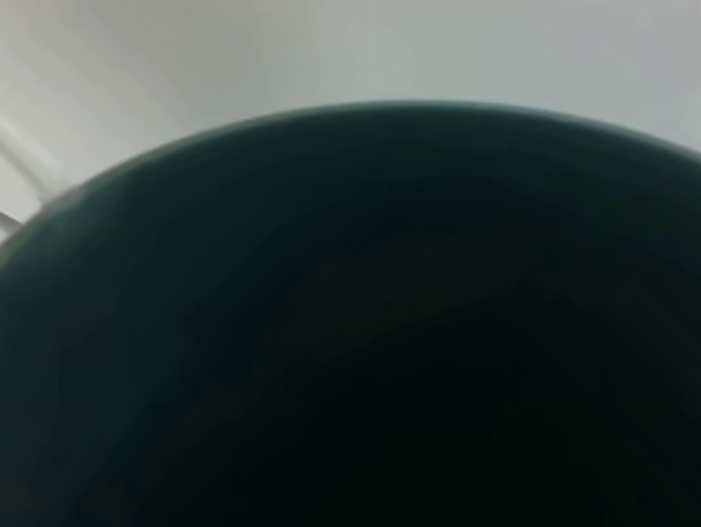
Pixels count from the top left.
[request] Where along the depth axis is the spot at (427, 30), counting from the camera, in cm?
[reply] 29.7 cm
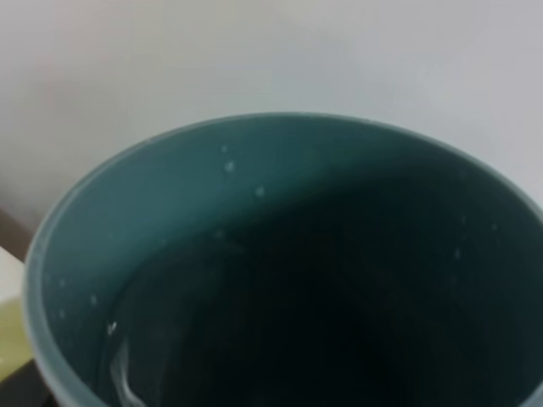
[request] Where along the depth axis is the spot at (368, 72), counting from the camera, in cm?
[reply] 30.5 cm
